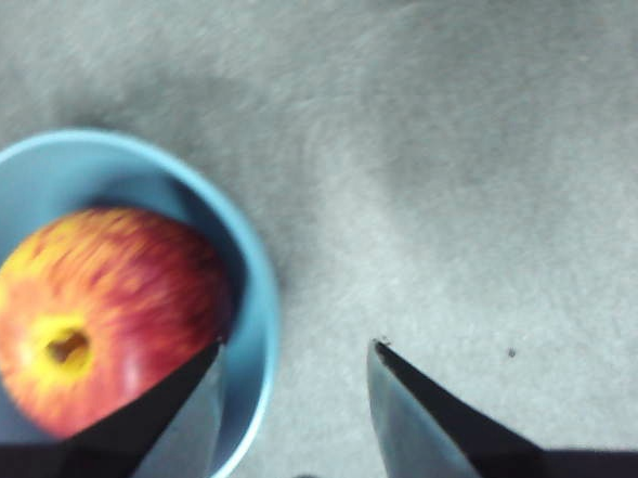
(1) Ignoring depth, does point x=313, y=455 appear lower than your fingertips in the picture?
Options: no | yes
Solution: yes
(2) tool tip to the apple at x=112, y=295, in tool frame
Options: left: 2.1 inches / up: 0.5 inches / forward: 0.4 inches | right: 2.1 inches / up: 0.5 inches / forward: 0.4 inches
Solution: left: 2.1 inches / up: 0.5 inches / forward: 0.4 inches
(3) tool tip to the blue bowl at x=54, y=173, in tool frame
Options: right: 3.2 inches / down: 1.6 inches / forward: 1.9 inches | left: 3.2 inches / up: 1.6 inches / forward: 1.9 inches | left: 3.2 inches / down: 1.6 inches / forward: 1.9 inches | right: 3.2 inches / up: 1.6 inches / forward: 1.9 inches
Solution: left: 3.2 inches / up: 1.6 inches / forward: 1.9 inches
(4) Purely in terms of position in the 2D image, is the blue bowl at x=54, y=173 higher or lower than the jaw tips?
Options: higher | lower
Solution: higher
